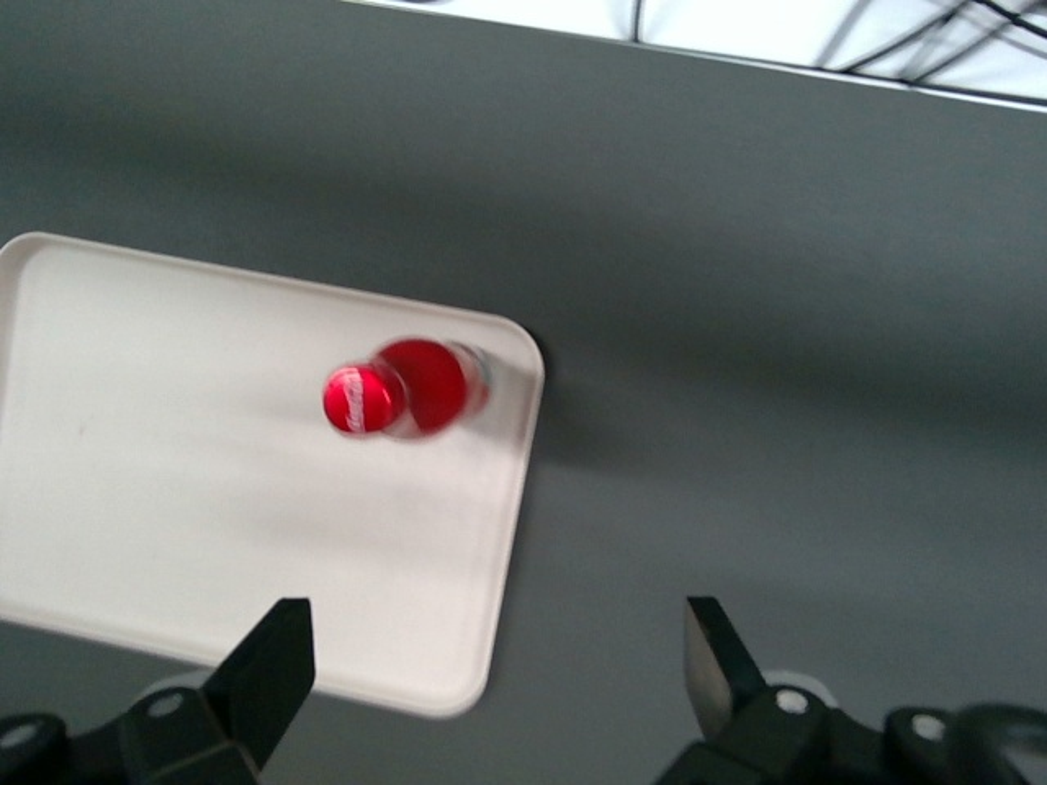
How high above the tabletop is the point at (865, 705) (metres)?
0.000 m.
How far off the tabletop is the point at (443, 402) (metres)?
0.117 m.
